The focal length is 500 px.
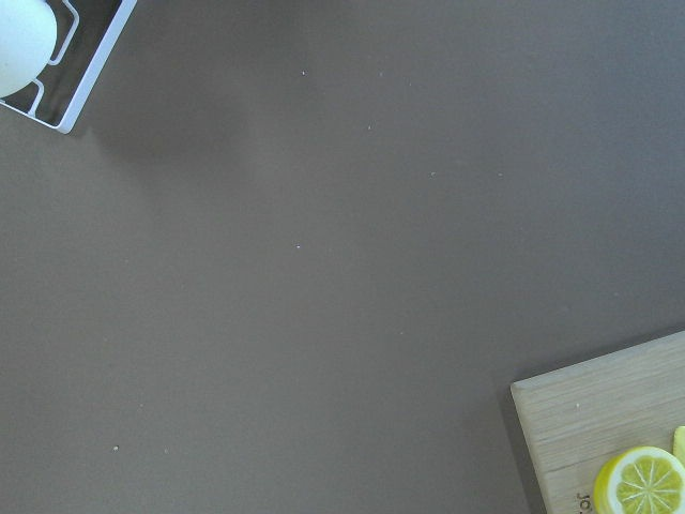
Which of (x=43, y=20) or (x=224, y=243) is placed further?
(x=224, y=243)

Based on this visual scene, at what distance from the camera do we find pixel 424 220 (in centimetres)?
38.0

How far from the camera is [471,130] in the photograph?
0.382 m

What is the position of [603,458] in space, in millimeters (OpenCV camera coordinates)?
(186, 142, 355)

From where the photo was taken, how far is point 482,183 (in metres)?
0.381

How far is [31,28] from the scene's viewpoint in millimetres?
290

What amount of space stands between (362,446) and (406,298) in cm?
11.5

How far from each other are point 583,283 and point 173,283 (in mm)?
311

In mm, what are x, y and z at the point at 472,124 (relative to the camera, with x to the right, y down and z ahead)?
(99, -104, 382)

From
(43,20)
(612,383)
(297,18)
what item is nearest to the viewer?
(43,20)

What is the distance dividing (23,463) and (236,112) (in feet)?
1.019

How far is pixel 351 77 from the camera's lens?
1.260ft

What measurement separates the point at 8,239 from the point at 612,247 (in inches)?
18.17

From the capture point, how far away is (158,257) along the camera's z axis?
1.243 feet

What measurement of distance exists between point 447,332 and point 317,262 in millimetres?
112

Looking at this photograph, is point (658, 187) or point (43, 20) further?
point (658, 187)

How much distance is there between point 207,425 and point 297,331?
0.320 feet

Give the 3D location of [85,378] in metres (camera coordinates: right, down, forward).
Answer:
(-0.195, 0.090, 0.376)

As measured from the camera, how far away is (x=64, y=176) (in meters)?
0.381

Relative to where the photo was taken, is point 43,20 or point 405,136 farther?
point 405,136

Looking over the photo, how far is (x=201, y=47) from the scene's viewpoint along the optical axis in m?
0.385

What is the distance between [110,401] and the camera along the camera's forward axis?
0.375m

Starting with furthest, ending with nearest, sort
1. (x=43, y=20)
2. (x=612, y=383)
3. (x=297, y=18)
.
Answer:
(x=297, y=18)
(x=612, y=383)
(x=43, y=20)
